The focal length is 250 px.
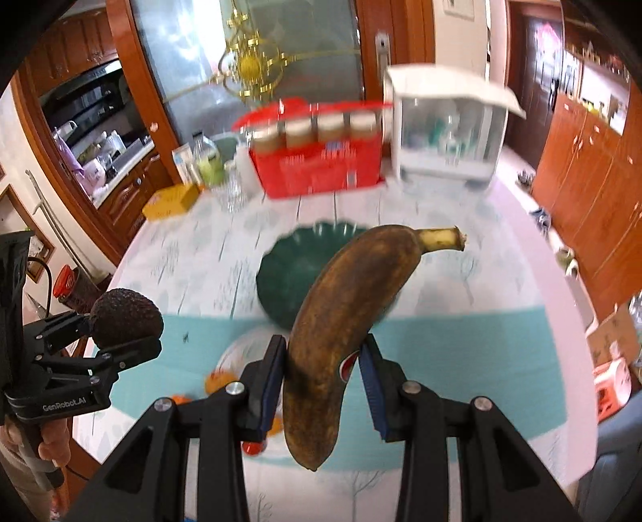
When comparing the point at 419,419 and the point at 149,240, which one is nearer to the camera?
the point at 419,419

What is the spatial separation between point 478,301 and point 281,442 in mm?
381

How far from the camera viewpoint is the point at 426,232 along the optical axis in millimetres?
110

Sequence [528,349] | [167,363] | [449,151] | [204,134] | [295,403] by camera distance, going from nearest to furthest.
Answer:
[295,403] → [528,349] → [167,363] → [449,151] → [204,134]

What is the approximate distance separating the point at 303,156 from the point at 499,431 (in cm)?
53.1

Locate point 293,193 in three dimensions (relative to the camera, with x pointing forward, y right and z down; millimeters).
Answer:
(582, -66, -165)

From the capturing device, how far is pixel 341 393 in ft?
0.34

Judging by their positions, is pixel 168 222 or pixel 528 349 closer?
pixel 528 349

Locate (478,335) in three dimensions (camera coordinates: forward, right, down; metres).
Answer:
(0.320, 0.251, 0.114)

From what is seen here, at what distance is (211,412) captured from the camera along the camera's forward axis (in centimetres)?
6.1

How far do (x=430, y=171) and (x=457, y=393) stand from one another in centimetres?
44.8

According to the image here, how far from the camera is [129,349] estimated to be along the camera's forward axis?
0.417ft

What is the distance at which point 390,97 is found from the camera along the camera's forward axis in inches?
18.58

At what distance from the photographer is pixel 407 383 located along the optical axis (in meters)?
0.08

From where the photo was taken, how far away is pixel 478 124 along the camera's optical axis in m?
0.39

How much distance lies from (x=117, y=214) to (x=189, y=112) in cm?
104.1

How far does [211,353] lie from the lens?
1.190ft

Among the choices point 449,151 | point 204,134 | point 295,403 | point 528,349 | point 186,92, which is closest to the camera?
point 295,403

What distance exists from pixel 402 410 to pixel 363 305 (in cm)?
4.5

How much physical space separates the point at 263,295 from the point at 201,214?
377 mm

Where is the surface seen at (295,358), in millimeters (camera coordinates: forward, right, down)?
(103, -11, 43)

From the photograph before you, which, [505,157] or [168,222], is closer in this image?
[168,222]

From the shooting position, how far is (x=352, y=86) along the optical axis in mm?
552
